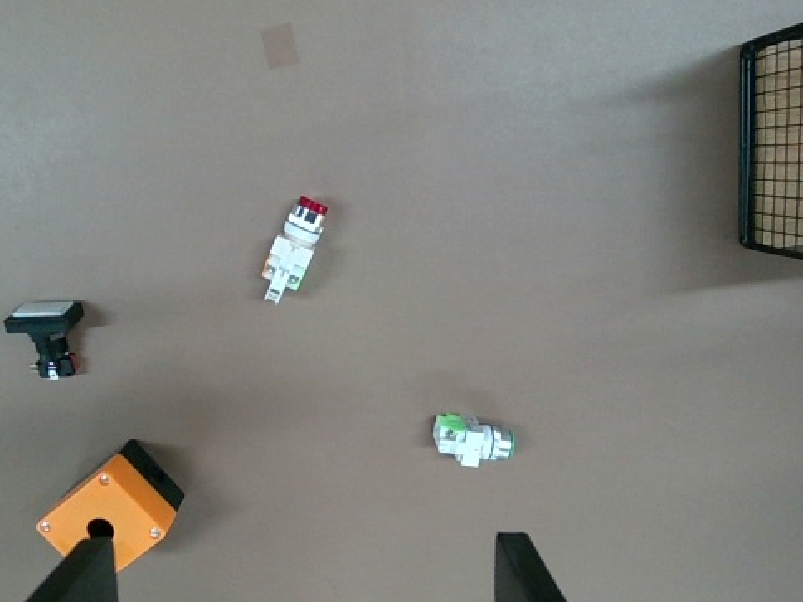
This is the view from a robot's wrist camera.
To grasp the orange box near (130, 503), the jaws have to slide left.
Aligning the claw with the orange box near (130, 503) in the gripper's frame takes 161 mm to the left and 118 mm down.
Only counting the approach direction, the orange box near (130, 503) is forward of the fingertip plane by 322 mm.
